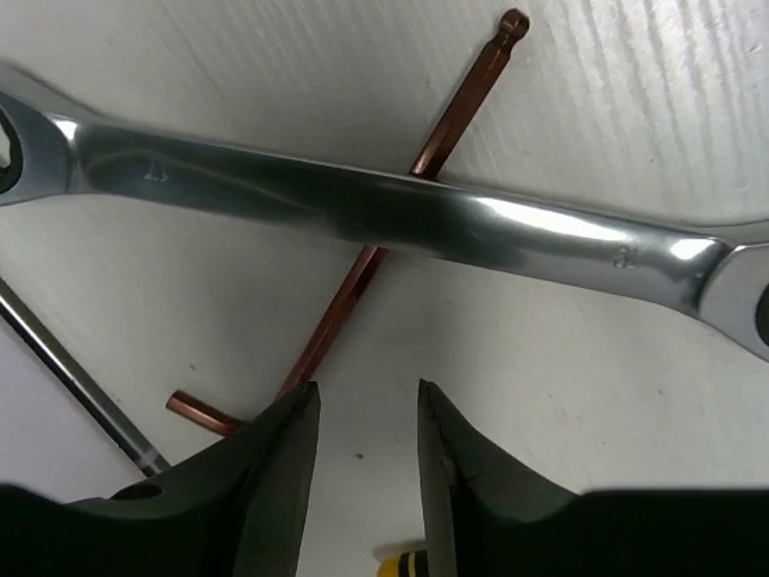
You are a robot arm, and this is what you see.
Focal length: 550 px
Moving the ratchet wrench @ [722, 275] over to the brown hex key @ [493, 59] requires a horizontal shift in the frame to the left.
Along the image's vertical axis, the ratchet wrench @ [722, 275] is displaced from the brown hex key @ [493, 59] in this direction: down.
